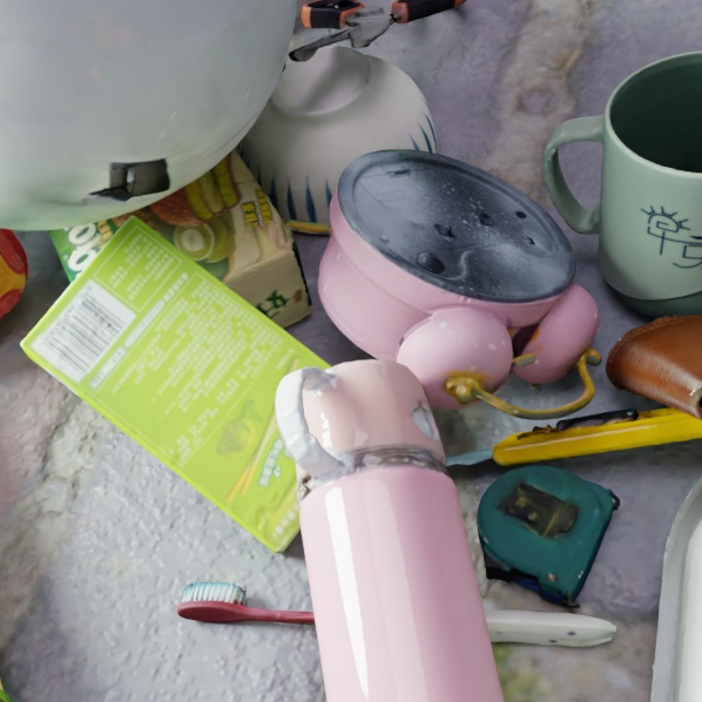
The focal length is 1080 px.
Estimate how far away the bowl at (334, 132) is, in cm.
62.0
